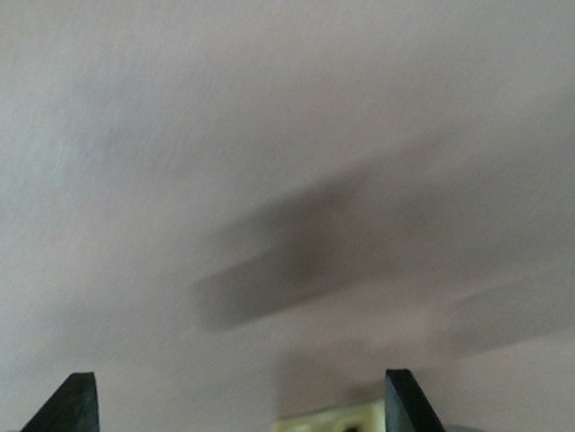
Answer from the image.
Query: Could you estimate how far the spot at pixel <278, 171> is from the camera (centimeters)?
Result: It's 15.6 cm away.
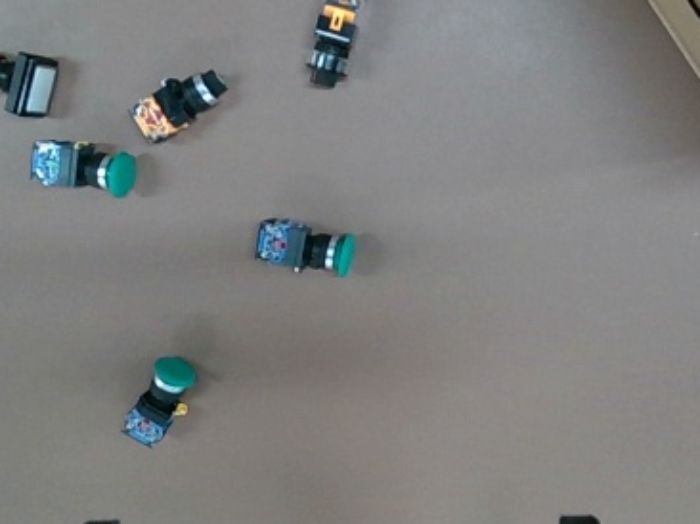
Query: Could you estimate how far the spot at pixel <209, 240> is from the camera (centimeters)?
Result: It's 65.4 cm away.
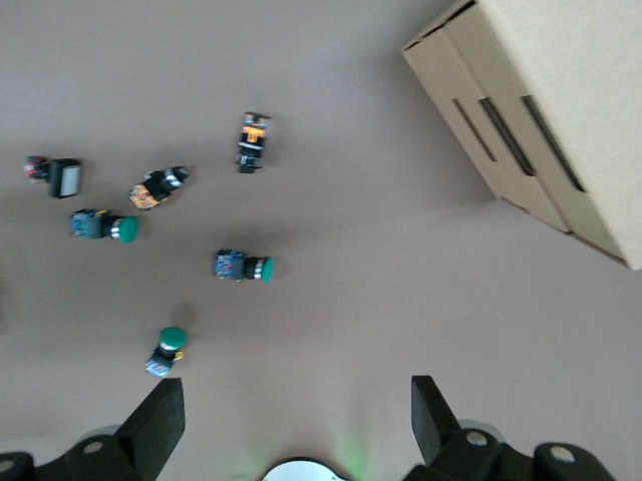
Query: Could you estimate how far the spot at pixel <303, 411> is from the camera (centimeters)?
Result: It's 66.3 cm away.
